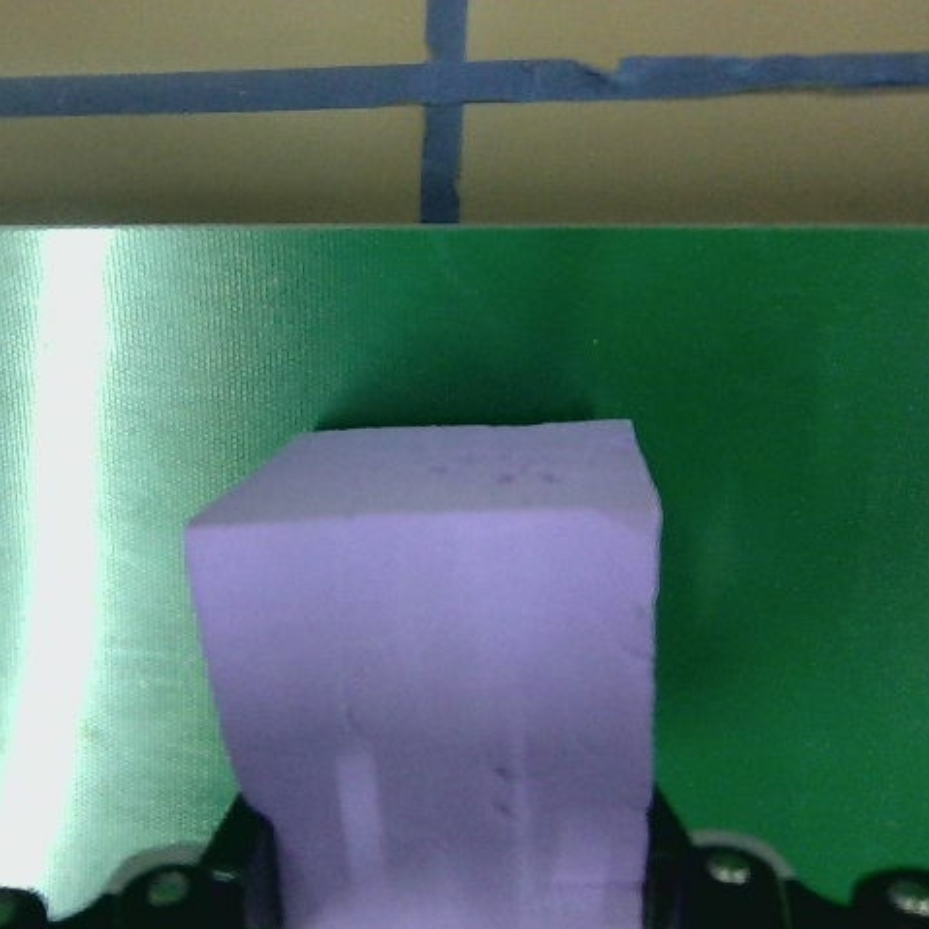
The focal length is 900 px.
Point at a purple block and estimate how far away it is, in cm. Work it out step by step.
Position in the image: (425, 600)
Edge pixels: (210, 674), (652, 674)
Apparent size = 652 − 210 = 442 px
Actual size ≈ 5.7 cm
Distance = focal length × actual size ÷ apparent size = 900 × 5.7 ÷ 442 = 11.6 cm
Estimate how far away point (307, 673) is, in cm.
11.6
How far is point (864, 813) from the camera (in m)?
0.17
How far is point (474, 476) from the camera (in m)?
0.13
